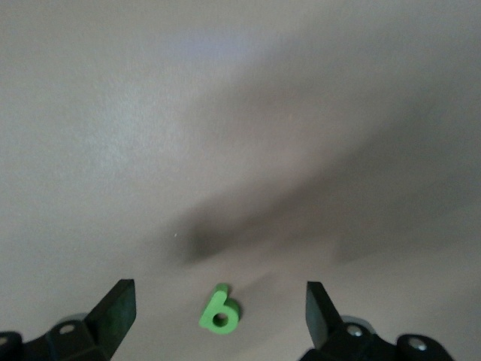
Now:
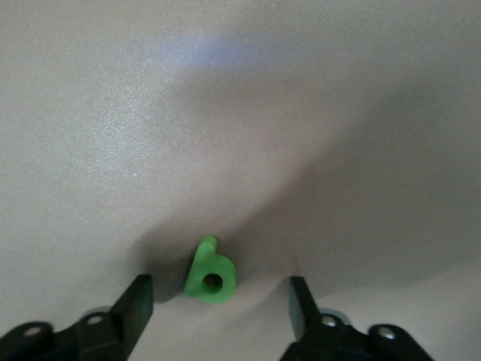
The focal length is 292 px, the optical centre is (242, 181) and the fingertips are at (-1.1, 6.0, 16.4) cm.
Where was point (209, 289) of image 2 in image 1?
[218, 323]
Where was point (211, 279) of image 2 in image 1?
[220, 316]
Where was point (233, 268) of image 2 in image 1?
[238, 311]
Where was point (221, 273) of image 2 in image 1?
[229, 313]
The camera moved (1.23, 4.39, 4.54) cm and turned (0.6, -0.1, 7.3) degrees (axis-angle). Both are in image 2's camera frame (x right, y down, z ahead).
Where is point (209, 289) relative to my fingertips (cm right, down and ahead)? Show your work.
Same point in image 1: (218, 323)
Lens distortion: small
With the camera's turn undone = (218, 323) rotated by (-0.6, 0.1, -7.3) degrees = (237, 329)
Parallax in y = 329 - 289 = 40 px
Pixels from centre = 329 - 181 = 148 px
Depth = (focal length × move down - pixels from centre × move ahead) / parallax = (292 × 4.39 - 148 × 4.54) / 40 = (1281.88 - 671.92) / 40 = 609.96 / 40 = 15.2 cm
Right of the camera = (x - centre x) × depth / focal length = (209 - 242) × 15.2 / 292 = -1.7 cm
Down from the camera = (y - centre y) × depth / focal length = (289 - 181) × 15.2 / 292 = 5.6 cm
From the fingertips = (right, down, depth) - fingertips = (-1.7, 5.6, 15.2) - (-1.1, 6.0, 16.4) = (-0.6, -0.4, -1.2) cm
If I closed now, would that point be between the fingertips? yes
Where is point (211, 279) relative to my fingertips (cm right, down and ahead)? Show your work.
Same point in image 1: (220, 316)
Lens distortion: small
With the camera's turn undone = (220, 316) rotated by (-0.6, 0.1, -7.3) degrees = (238, 321)
Parallax in y = 321 - 279 = 42 px
Pixels from centre = 321 - 181 = 140 px
Depth = (focal length × move down - pixels from centre × move ahead) / parallax = (292 × 4.39 - 140 × 4.54) / 42 = (1281.88 - 635.6) / 42 = 646.28 / 42 = 15.4 cm
Right of the camera = (x - centre x) × depth / focal length = (211 - 242) × 15.4 / 292 = -1.6 cm
Down from the camera = (y - centre y) × depth / focal length = (279 - 181) × 15.4 / 292 = 5.2 cm
From the fingertips = (right, down, depth) - fingertips = (-1.6, 5.2, 15.4) - (-1.1, 6.0, 16.4) = (-0.5, -0.8, -1.0) cm
If I closed now, would that point be between the fingertips? yes
